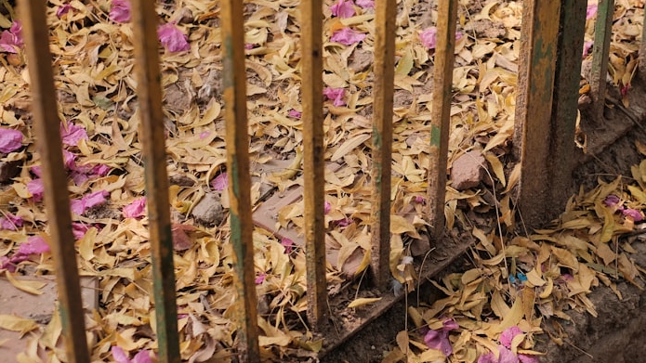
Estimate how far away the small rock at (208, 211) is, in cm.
201.6
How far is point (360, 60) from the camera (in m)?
2.44
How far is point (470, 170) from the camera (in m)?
2.07
